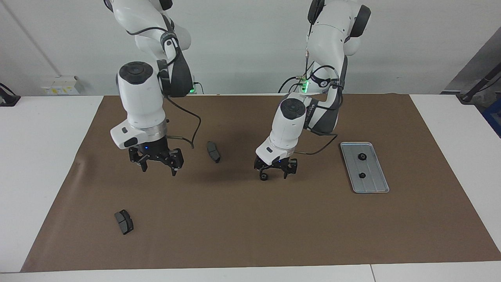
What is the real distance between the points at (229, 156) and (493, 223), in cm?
102.1
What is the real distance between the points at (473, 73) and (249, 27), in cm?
225.9
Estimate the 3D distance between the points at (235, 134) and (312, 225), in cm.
49.9
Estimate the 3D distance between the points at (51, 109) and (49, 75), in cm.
94.8
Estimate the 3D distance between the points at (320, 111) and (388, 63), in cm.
159.3
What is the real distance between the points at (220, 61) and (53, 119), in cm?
111.0
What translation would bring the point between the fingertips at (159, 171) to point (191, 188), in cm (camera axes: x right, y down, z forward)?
5.2, 9.0, 19.0
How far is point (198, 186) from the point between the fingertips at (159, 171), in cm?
22.6
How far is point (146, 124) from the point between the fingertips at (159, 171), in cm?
22.7
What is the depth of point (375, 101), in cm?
122.4
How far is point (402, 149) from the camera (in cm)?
106.3
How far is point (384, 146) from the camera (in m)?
1.07
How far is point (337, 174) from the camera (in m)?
0.98
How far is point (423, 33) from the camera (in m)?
1.70
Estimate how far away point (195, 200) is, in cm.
90.4
